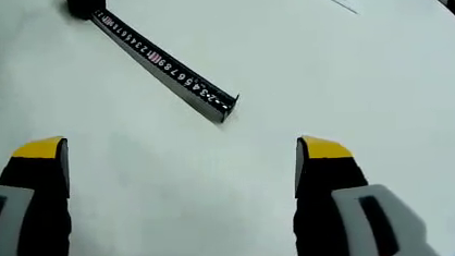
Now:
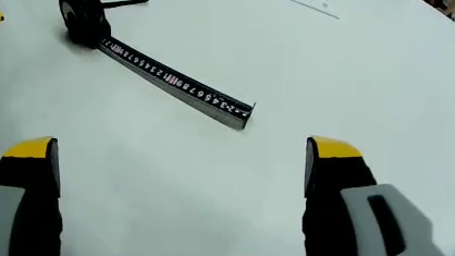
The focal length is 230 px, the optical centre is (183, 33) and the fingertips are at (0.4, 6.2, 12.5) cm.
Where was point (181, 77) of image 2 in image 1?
[164, 57]
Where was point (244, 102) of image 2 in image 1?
[227, 93]
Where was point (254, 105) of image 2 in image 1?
[237, 97]
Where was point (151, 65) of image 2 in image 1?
[137, 41]
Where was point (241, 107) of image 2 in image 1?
[223, 98]
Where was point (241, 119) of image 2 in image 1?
[219, 111]
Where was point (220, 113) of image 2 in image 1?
[199, 102]
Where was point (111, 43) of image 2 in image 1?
[103, 14]
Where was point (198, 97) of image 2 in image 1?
[178, 80]
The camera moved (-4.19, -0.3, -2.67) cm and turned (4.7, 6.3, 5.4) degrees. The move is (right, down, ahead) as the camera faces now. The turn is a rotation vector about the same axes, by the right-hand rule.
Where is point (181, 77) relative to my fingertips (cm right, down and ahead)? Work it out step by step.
Same point in image 1: (164, 57)
Lens distortion: small
Without the rotation = (164, 57) rotated by (-4.7, -6.3, -5.4) degrees = (141, 80)
Disparity in x = 141 − 181 = -40 px
Pixels from centre = 141 − 183 = -42 px
Depth = (focal length × move right − pixels from centre × move ahead) / disparity = (230 × (-4.19) − (-42) × (-2.67)) / (-40) = (-963.7 − 112.14) / (-40) = -1075.84 / (-40) = 26.9 cm
Right of the camera = (x − centre x) × depth / focal length = (181 − 183) × 26.9 / 230 = -0.2 cm
Down from the camera = (y − centre y) × depth / focal length = (77 − 33) × 26.9 / 230 = 5.1 cm
From the fingertips = (right, down, depth) − fingertips = (-0.2, 5.1, 26.9) − (0.4, 6.2, 12.5) = (-0.6, -1.1, 14.4) cm
If I closed now, would that point be between the fingertips? no
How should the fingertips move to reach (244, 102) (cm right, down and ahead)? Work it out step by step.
Same point in image 1: (227, 93)
Lens distortion: small
Without the rotation = (227, 93) rotated by (-4.7, -6.3, -5.4) degrees = (208, 109)
Disparity in x = 208 − 244 = -36 px
Pixels from centre = 208 − 183 = 25 px
Depth = (focal length × move right − pixels from centre × move ahead) / disparity = (230 × (-4.19) − 25 × (-2.67)) / (-36) = (-963.7 − (-66.75)) / (-36) = -896.95 / (-36) = 24.9 cm
Right of the camera ≈ 7.0 cm
Down from the camera ≈ 8.0 cm
From the fingertips = (right, down, depth) − fingertips = (7.0, 8.0, 24.9) − (0.4, 6.2, 12.5) = (6.6, 1.8, 12.4) cm
If I closed now, would that point be between the fingertips? no
